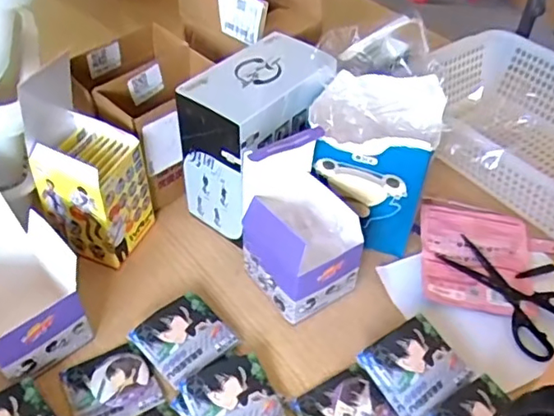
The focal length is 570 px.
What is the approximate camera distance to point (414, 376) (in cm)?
56.5

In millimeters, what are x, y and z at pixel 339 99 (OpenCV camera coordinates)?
(69, -120, 636)

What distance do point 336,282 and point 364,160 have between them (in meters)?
0.14

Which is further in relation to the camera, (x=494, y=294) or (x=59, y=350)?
(x=494, y=294)

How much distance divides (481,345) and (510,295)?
0.265 feet

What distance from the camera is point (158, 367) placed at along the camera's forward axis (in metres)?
0.58

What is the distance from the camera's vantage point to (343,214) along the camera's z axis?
623 millimetres

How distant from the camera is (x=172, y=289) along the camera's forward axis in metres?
0.68

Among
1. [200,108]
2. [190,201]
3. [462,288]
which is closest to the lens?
[200,108]

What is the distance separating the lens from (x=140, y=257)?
0.71 meters

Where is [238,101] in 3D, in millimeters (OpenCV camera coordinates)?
(-41, -114, 615)

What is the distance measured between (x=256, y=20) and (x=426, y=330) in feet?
1.51

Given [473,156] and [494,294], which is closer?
[494,294]

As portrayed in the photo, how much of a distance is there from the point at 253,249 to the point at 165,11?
2.316 ft

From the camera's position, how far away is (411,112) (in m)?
0.66

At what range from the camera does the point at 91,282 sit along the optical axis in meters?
0.68

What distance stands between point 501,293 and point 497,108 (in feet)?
1.32

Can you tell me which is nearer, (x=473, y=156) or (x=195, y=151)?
(x=195, y=151)

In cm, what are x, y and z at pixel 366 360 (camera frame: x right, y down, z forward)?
(9.1, 15.6, 58.4)

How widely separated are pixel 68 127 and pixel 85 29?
21.21 inches

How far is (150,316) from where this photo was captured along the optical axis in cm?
64.7

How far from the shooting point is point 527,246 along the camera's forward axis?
2.362ft

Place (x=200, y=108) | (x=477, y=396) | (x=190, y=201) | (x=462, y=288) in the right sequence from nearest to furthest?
(x=477, y=396), (x=200, y=108), (x=462, y=288), (x=190, y=201)
